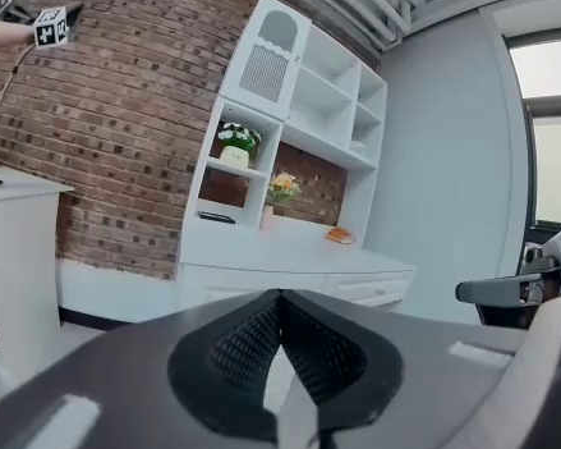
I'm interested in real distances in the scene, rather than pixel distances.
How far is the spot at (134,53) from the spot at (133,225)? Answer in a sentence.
As the crow flies, the spot at (134,53) to the spot at (133,225) is 90.3 centimeters.
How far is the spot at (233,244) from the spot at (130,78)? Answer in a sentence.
As the crow flies, the spot at (233,244) to the spot at (130,78) is 98.6 centimeters.
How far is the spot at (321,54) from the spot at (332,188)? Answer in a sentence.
As the crow flies, the spot at (321,54) to the spot at (332,188) is 92.0 centimeters.
